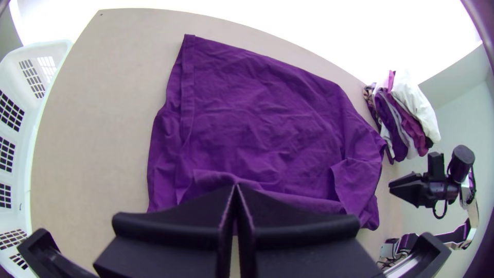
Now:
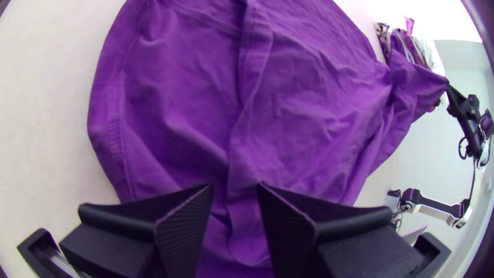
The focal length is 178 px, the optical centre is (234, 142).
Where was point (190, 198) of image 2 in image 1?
on the gripper
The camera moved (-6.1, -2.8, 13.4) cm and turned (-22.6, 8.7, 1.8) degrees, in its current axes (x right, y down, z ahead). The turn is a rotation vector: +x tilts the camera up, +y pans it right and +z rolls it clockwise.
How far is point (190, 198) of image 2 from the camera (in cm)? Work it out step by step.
Match in image 1: it moves with the camera, so can't triangulate
Depth by eye ~ 6.7 cm
